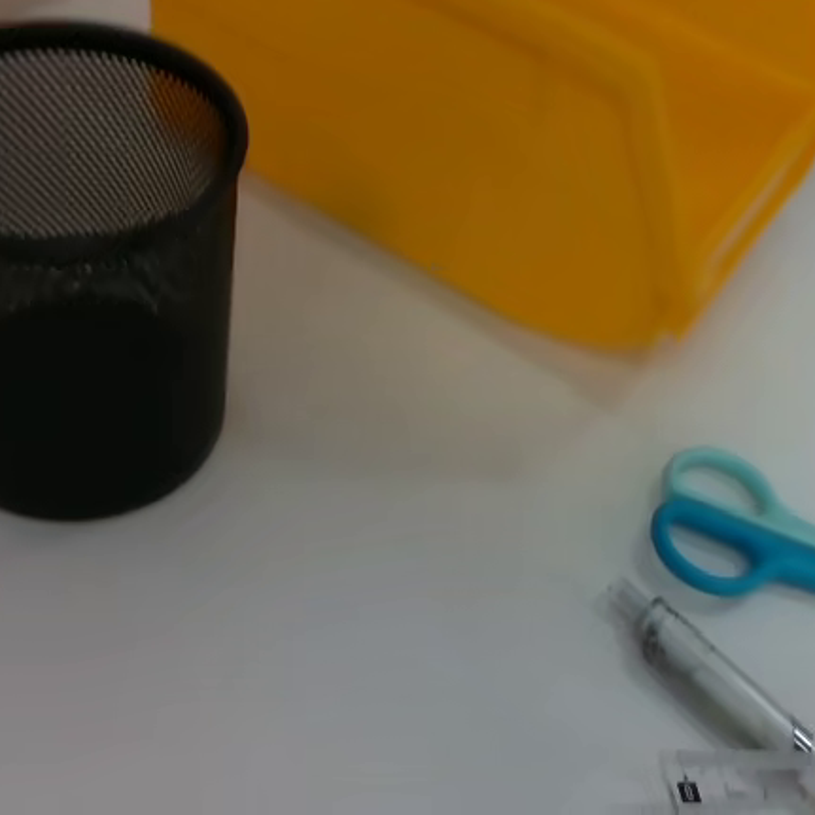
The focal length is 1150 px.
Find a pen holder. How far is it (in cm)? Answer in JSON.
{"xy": [53, 267], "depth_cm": 24.1}
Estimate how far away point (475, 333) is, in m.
0.386
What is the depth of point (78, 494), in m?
0.303
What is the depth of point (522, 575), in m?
0.323
